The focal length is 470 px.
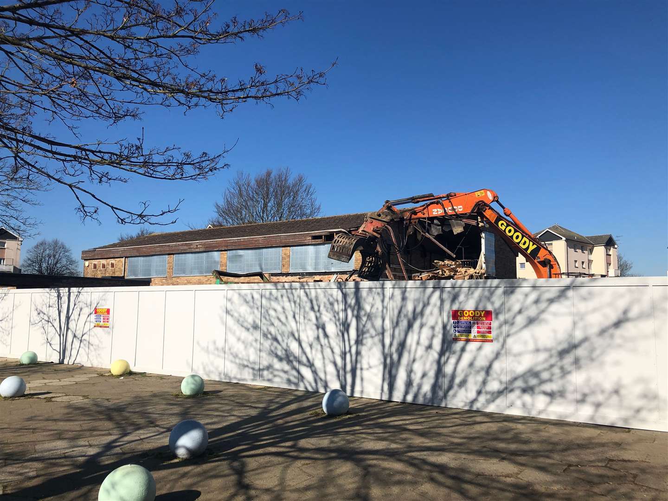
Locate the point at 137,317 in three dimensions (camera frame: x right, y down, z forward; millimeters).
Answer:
(-5590, 1894, 13258)

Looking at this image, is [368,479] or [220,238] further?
[220,238]

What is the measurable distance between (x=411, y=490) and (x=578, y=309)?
438 cm

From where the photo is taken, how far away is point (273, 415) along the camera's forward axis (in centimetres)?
792

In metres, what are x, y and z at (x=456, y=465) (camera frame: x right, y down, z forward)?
(1.42, 2.48, 5.38)

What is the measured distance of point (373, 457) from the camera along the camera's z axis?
18.7ft

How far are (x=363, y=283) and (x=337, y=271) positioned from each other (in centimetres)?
993

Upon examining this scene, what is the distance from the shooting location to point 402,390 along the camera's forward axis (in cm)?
898

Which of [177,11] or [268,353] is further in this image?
[268,353]

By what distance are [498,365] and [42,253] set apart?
206ft

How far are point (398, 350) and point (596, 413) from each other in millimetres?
3414

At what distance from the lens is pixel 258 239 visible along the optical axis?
22031 mm

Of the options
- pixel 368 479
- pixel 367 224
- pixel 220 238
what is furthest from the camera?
pixel 220 238

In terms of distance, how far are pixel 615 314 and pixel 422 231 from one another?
676 cm

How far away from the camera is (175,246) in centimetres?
2461

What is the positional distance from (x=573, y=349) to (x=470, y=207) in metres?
5.81

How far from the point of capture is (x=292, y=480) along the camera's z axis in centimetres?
500

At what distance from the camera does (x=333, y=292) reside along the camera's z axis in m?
9.92

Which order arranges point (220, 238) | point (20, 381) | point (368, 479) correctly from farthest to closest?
point (220, 238), point (20, 381), point (368, 479)

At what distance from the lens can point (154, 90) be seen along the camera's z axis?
5.48 m

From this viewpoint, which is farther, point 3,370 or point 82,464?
point 3,370

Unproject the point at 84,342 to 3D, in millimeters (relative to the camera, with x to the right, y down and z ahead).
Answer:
(-7764, 2853, 14508)

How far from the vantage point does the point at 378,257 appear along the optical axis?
43.7 feet
